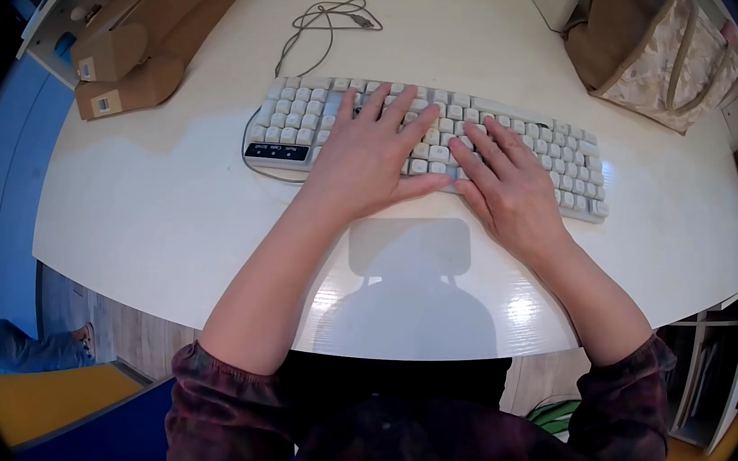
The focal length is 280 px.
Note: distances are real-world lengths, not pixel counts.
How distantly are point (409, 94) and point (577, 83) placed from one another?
0.294 meters

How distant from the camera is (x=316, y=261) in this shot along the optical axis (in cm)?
23.4

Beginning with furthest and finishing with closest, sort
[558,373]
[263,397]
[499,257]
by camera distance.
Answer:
[558,373], [499,257], [263,397]

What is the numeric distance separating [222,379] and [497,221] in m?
0.279

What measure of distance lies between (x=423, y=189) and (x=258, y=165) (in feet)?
0.564

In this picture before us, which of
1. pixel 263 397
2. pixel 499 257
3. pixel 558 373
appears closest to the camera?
pixel 263 397

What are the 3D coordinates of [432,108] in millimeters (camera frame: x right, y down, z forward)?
(66, -125, 263)

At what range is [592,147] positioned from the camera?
0.833 feet

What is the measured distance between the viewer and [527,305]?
9.83 inches

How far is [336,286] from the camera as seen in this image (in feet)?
0.873

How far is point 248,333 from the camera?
0.209 m

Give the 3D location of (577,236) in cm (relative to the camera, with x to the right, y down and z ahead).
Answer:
(25.4, 0.8, 26.9)

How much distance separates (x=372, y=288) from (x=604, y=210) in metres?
0.284

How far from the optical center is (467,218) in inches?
10.73

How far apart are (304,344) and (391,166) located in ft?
0.630

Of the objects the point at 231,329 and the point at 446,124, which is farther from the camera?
the point at 446,124

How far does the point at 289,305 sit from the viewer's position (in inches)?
9.03

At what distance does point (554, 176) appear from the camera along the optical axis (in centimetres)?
25.4

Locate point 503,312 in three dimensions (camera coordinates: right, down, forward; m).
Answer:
(0.136, 0.084, 0.251)

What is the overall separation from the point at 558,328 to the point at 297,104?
15.16 inches

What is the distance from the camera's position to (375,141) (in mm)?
236

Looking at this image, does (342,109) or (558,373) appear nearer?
(342,109)
